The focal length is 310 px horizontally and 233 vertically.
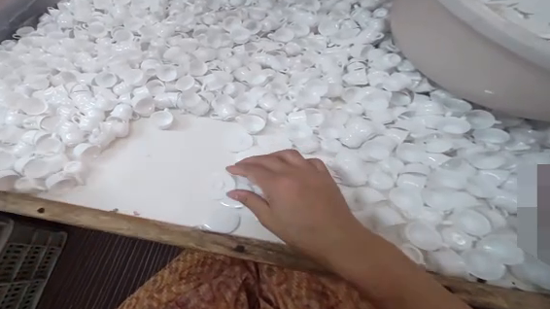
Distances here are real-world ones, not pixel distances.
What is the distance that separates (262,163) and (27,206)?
0.234 metres

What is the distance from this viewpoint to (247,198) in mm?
328

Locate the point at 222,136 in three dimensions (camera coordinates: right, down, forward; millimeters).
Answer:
(-59, -26, 351)

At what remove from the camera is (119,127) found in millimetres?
311

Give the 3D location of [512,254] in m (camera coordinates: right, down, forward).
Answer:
(0.191, 0.105, 0.355)

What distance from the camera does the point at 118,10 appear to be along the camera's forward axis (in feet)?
1.054

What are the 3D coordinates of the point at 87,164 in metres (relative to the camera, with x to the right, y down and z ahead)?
(-0.199, 0.019, 0.304)

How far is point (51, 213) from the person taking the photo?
0.858ft

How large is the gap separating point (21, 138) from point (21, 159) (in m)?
0.032

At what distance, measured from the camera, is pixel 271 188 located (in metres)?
0.302

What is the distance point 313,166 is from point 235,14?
0.281 m

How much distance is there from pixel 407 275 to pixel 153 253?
0.687 meters

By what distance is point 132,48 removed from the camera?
0.333 m

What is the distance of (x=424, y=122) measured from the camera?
1.210ft

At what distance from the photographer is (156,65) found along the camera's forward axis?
33.0 cm

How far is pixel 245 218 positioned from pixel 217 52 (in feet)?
0.844

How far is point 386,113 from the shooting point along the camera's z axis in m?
0.373

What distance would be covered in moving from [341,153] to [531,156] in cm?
15.9
